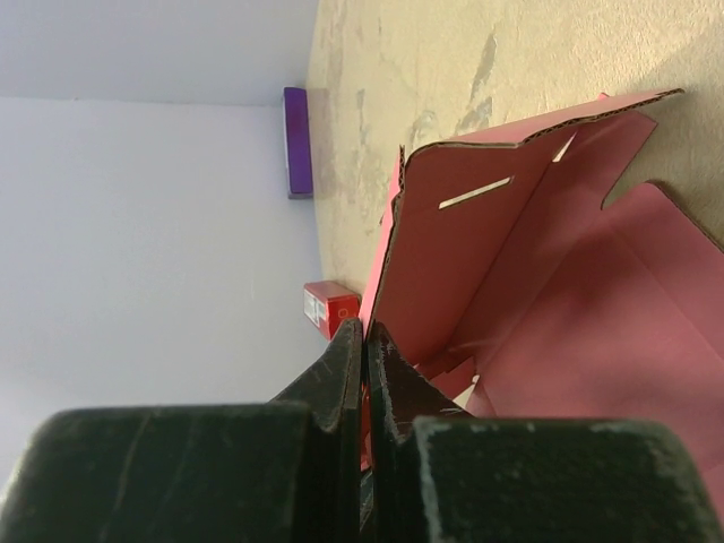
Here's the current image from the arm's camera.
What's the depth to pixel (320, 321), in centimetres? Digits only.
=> 53.6
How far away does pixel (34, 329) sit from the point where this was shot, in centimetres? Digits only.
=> 67.5
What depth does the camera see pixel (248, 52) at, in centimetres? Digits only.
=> 69.6
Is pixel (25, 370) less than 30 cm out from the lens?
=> No.
